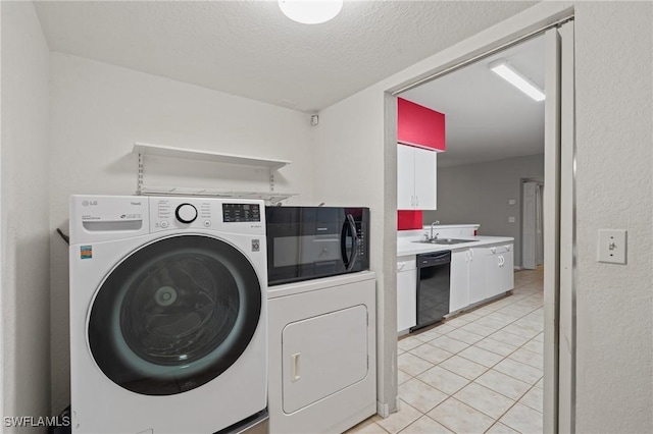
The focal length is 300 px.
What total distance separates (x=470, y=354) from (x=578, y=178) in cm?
209

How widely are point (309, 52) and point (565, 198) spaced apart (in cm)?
135

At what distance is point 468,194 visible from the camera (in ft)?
23.4

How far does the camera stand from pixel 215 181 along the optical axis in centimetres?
209

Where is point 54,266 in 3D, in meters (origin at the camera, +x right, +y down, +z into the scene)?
(-1.43, 0.26, 1.57)

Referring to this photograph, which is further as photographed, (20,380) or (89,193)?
(89,193)

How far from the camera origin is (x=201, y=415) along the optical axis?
4.01ft

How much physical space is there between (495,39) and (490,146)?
4292 millimetres

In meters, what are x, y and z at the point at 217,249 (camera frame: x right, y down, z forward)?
(-0.45, 0.13, 1.25)

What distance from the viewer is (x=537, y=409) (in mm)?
1909

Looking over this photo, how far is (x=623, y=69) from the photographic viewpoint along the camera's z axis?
3.33 feet

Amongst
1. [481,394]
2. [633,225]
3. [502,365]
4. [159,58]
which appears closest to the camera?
[633,225]

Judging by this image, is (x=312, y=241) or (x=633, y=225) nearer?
(x=633, y=225)

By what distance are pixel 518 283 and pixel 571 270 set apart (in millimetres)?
4888

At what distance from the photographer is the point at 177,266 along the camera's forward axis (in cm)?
117

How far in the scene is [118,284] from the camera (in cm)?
106

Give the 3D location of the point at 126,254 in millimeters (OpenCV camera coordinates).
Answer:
(-717, 133, 1070)

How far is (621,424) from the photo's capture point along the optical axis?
3.35ft

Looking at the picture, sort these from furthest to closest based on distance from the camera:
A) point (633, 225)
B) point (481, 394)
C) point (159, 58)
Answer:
1. point (481, 394)
2. point (159, 58)
3. point (633, 225)

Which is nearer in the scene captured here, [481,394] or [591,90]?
[591,90]

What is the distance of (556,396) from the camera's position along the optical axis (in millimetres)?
1198

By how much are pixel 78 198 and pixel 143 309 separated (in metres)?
0.45

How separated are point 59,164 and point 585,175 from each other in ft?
7.94
